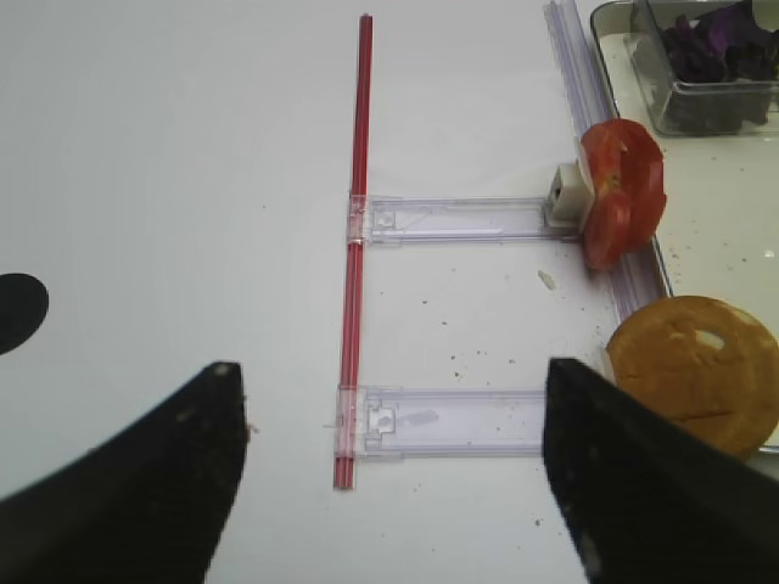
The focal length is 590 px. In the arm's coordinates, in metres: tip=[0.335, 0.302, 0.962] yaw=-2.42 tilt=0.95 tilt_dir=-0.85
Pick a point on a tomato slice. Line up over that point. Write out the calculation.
Tomato slice: at (623, 155)
Spot straight below the gripper: (391, 549)
Error right in the picture ~ 0.140 m
Error up in the picture ~ 0.205 m
Picture right, in the arm's axes = (cos(yaw), sin(yaw)) = (cos(-2.42), sin(-2.42)) = (-0.751, -0.661)
Picture up, in the arm's axes = (-sin(yaw), cos(yaw)) = (0.661, -0.751)
Move = error right * picture right + error up * picture up = 0.140 * (-0.751, -0.661) + 0.205 * (0.661, -0.751) = (0.030, -0.246) m
Target = tip + move = (0.335, 0.302) + (0.030, -0.246) = (0.365, 0.056) m
Distance to move = sqrt(0.030**2 + (-0.246)**2) = 0.248 m
Already lined up (within 0.02 m)? 0.248 >= 0.02, so no
